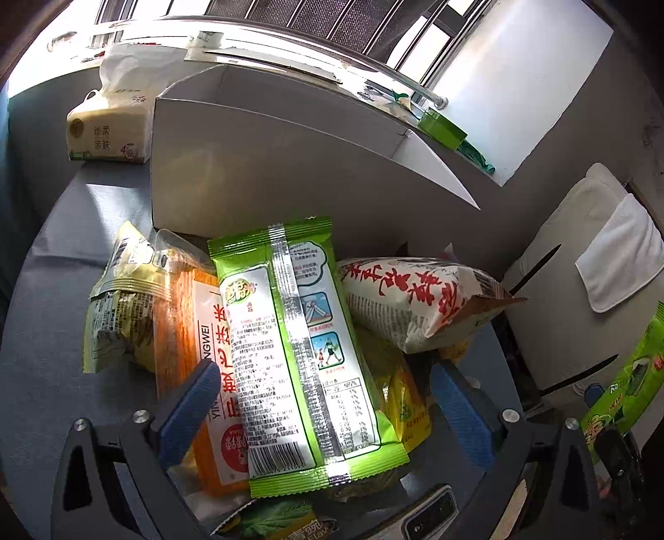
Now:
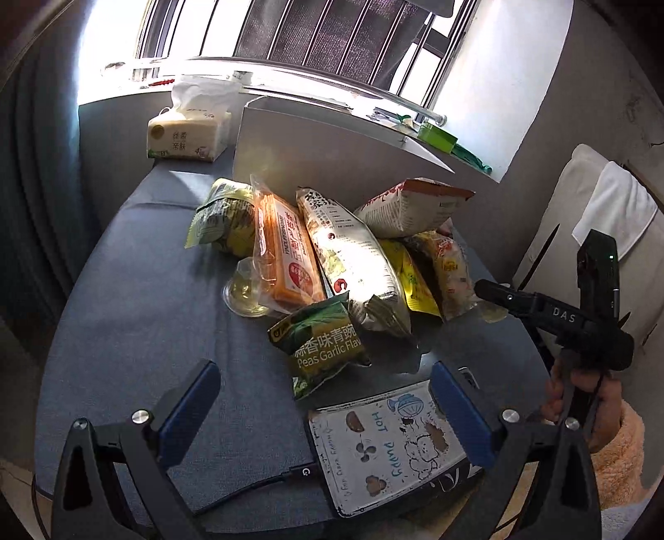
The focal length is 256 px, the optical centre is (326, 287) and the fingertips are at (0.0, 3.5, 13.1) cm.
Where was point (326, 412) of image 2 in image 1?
out of view
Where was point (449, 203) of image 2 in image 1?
[490, 320]
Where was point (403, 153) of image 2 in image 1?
[403, 170]
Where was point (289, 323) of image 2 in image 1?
[235, 519]
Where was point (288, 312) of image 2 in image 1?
[227, 509]
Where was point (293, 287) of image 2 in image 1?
[232, 476]
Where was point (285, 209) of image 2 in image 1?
[215, 299]
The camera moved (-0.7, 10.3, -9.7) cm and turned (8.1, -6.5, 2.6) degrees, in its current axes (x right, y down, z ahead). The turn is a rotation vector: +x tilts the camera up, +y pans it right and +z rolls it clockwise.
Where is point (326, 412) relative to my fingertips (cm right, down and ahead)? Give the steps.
Match in image 1: out of view, so can't triangulate
Depth by eye ~ 14.8 cm
Right of the camera ~ 0.0 cm
Down from the camera ~ 7.8 cm
From the fingertips = (right, down, depth) - fingertips = (0.0, 7.8, 14.8) - (0.0, 3.5, 13.1) = (0.0, 4.3, 1.7) cm
Between the fingers? no
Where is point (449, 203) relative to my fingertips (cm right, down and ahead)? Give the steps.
Match in image 1: (490, 320)
Lens distortion: too large to triangulate
Depth by eye ~ 20.2 cm
Right of the camera ~ 11.0 cm
Down from the camera ~ -7.5 cm
From the fingertips = (right, down, depth) - fingertips = (11.0, -7.5, 20.2) - (0.0, 3.5, 13.1) = (11.0, -11.0, 7.1) cm
Between the fingers? no
